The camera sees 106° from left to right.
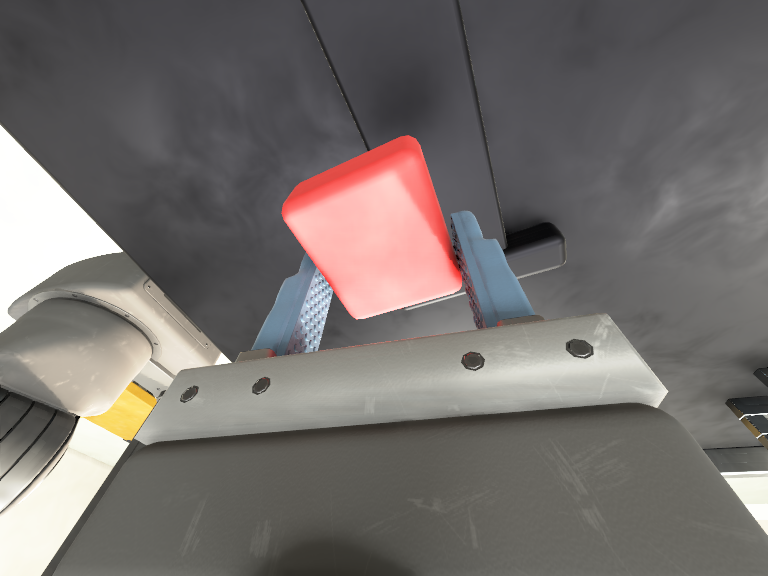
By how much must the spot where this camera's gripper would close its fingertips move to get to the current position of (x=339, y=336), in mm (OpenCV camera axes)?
(-69, 95, 272)

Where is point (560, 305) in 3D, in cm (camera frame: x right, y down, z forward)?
(22.6, 2.2, 37.0)

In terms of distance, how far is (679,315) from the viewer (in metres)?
0.374

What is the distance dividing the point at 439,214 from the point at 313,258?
5.6 cm

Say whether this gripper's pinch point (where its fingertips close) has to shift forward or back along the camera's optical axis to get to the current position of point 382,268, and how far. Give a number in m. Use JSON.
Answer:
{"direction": "back", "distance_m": 0.026}

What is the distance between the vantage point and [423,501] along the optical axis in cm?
4.4

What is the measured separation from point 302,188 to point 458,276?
7.7 centimetres

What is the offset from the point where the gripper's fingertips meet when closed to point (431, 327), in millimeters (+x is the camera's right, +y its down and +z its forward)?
(63, 79, 253)

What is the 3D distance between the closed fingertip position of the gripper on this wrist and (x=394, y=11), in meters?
0.149

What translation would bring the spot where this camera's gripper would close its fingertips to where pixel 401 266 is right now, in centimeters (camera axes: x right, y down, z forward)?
(0.4, 1.4, -2.7)

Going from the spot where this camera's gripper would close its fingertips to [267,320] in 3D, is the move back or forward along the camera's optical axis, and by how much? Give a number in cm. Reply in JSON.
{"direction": "back", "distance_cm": 4.2}

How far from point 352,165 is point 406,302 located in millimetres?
65

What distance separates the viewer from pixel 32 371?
33.7 cm

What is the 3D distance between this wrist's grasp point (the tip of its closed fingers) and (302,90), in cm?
17.0

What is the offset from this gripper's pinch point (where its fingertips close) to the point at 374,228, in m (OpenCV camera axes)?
(-0.007, 0.000, -0.038)

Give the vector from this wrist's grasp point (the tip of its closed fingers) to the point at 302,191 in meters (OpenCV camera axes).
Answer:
(-0.036, -0.015, -0.038)

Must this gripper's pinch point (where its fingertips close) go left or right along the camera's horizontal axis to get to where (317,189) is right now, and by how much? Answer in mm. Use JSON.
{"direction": "left", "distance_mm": 29}

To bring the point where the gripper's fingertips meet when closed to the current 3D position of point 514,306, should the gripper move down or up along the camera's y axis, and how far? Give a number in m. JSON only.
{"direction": "down", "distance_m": 0.029}

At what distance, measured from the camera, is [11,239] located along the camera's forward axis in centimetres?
136.1

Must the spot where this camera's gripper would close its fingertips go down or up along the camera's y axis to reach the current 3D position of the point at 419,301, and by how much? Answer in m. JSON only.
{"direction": "down", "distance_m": 0.030}
